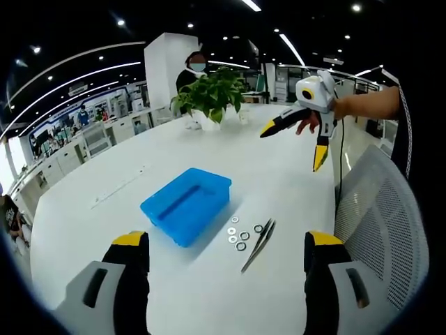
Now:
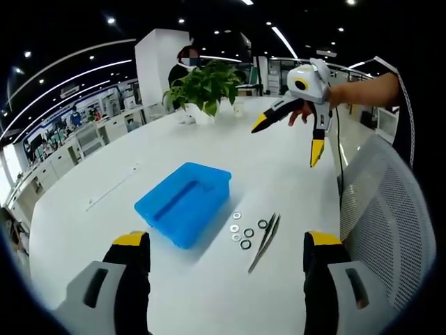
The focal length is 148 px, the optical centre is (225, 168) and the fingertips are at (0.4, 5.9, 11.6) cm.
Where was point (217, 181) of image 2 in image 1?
[218, 187]
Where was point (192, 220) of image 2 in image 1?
[193, 221]
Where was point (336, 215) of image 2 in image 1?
[331, 224]
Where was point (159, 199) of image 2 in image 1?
[163, 201]
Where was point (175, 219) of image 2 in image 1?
[177, 220]
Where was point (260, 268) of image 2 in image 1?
[254, 269]
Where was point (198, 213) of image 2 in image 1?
[199, 215]
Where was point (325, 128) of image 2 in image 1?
[328, 135]
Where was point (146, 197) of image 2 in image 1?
[152, 198]
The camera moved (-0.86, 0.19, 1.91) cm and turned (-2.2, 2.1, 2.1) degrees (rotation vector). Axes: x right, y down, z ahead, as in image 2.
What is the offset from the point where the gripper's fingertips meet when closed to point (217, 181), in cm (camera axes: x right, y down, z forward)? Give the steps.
In image 1: (218, 187)
Lens distortion: small
With the camera's turn undone = (218, 187) rotated by (2.2, -2.1, -2.1) degrees = (213, 182)
Disparity in x = 213 − 217 = -4 px, too small to triangulate
Depth ≈ 31.3 cm
Right of the camera = (x − centre x) × depth / focal length = (217 − 225) × 31.3 / 148 = -1.7 cm
Down from the camera = (y − centre y) × depth / focal length = (181 − 168) × 31.3 / 148 = 2.7 cm
From the fingertips = (right, down, depth) − fingertips = (-1.7, 2.7, 31.3) − (0.4, 5.9, 11.6) = (-2.1, -3.2, 19.7) cm
Between the fingers? no
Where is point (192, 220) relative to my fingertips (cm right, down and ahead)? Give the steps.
In image 1: (193, 221)
Lens distortion: small
With the camera's turn undone = (193, 221) rotated by (2.2, -2.1, -2.1) degrees = (190, 216)
Disparity in y = 216 − 220 = -4 px, too small to triangulate
Depth ≈ 20.5 cm
Right of the camera ≈ -4.9 cm
Down from the camera ≈ 7.7 cm
From the fingertips = (right, down, depth) − fingertips = (-4.9, 7.7, 20.5) − (0.4, 5.9, 11.6) = (-5.3, 1.8, 8.9) cm
Between the fingers? no
